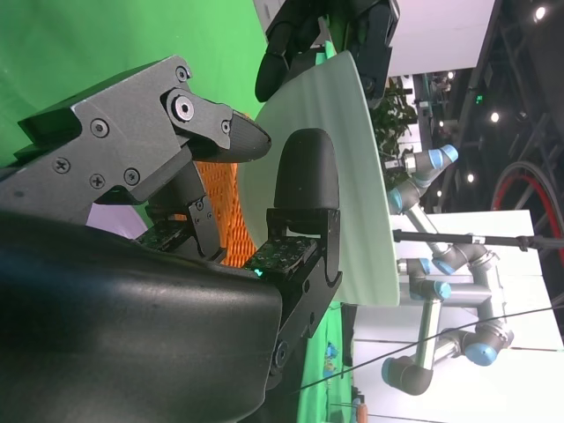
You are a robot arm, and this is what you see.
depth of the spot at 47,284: 0.06 meters
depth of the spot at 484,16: 2.32 meters
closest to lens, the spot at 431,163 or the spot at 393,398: The spot at 431,163
